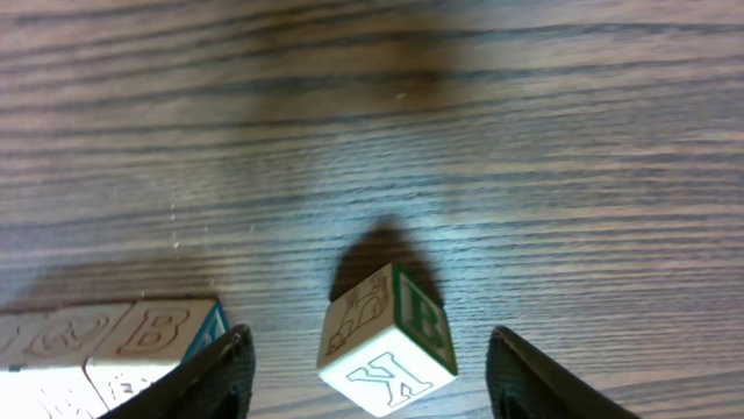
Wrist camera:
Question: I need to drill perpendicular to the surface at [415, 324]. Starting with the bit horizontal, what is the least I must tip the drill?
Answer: 1 deg.

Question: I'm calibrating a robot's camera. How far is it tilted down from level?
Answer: 62 deg.

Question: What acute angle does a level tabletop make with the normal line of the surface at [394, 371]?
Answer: 90 deg.

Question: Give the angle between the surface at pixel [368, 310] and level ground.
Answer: 88 deg.

